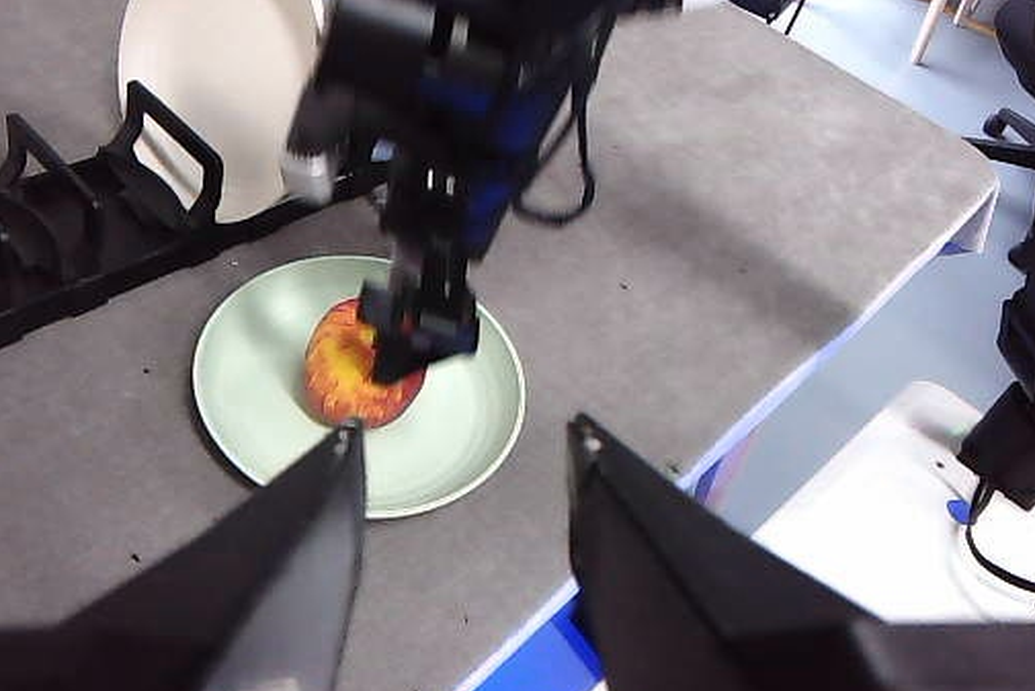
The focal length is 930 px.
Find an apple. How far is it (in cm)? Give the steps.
Pixel: (341, 349)
Edge pixels: (313, 333), (394, 420)
Span in the image = √((394 − 313)² + (420 − 333)²) = 119 px
True span ≈ 6.7 cm
Depth = focal length × true span ÷ span in the image = 930 × 6.7 ÷ 119 = 52.4 cm
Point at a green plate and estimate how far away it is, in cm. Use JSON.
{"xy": [456, 433], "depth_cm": 56.4}
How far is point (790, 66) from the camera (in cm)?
100.5
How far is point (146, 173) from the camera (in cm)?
65.0
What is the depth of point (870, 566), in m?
0.572
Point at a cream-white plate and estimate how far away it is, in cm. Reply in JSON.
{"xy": [222, 13], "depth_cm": 64.4}
